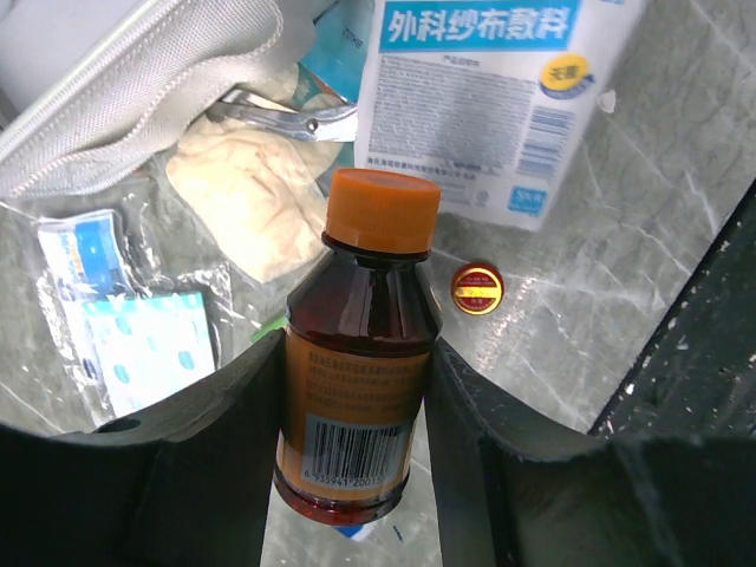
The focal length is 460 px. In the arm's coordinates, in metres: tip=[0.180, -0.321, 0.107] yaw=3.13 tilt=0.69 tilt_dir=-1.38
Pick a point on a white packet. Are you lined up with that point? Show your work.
White packet: pixel (478, 93)
Where the gripper would land if it went straight down: (357, 341)
Gap right in the picture ≈ 0.036 m
Gap up in the picture ≈ 0.085 m
Picture right, in the arm's axes = (cos(yaw), sin(yaw)) = (cos(3.13), sin(3.13)) = (-1.000, 0.012)
Picture up, in the arm's axes = (-sin(yaw), cos(yaw)) = (-0.012, -1.000)
Move = gap right × picture right + gap up × picture up = 0.036 × (-1.000, 0.012) + 0.085 × (-0.012, -1.000) = (-0.037, -0.085) m
Goal = tip + move = (0.180, -0.321) + (-0.037, -0.085) = (0.143, -0.406) m
Length of the move = √((-0.037)² + (-0.085)²) = 0.093 m
Lined up (within 0.02 m)? 0.093 ≥ 0.02, so no
